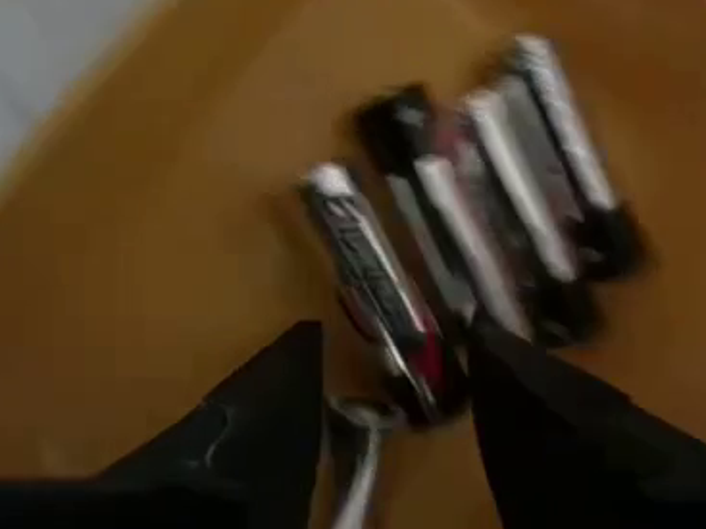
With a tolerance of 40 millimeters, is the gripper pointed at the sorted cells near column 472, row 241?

yes

